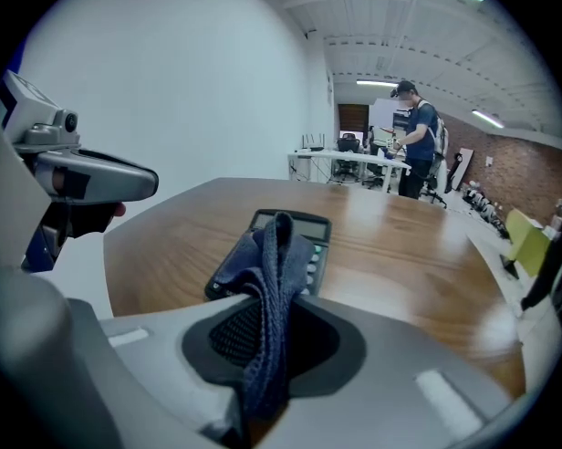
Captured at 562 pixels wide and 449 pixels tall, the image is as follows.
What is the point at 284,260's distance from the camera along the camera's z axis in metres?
0.109

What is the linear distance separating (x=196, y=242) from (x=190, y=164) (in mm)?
610

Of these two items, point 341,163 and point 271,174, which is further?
point 341,163

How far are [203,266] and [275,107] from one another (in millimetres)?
1554

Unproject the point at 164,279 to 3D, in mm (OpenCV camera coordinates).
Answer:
(-197, 94, 182)

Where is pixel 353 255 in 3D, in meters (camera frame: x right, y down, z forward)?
(0.124, 0.052, 0.218)

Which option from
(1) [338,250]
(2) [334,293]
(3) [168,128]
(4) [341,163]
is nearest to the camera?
(2) [334,293]

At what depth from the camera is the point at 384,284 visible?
0.167m

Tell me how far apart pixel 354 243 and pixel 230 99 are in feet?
3.628

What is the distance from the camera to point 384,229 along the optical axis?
0.271 metres

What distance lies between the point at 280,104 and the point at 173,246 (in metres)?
1.631

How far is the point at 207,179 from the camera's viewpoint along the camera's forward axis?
0.761 metres

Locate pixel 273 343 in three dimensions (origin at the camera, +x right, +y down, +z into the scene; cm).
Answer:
(-0.5, 8.2, 7.7)

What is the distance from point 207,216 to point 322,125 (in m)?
2.567

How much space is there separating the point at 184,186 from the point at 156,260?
572 mm

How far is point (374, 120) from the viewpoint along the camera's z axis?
2.926 meters

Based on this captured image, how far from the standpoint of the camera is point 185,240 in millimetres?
272

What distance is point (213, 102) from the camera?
62.3cm

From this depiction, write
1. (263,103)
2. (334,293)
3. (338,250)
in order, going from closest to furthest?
(334,293) < (338,250) < (263,103)

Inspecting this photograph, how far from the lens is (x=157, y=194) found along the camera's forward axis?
51.8 centimetres

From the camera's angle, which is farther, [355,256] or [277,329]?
[355,256]

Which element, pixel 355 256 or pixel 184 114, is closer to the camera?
pixel 355 256

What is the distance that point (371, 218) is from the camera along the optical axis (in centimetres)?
31.0
